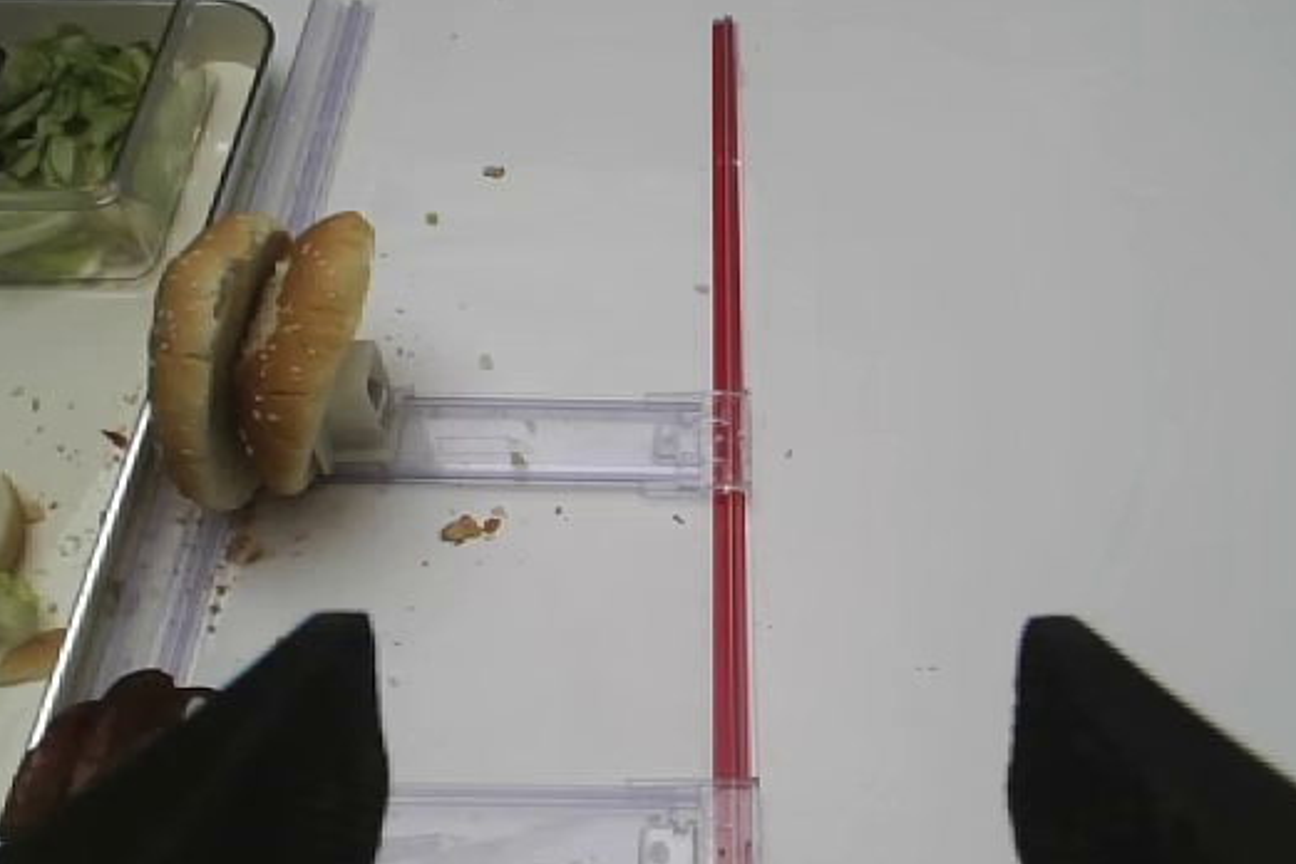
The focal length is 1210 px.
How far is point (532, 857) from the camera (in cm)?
32.8
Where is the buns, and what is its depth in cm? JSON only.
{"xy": [261, 358], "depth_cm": 33.6}
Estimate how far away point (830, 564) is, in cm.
38.4
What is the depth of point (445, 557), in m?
0.382
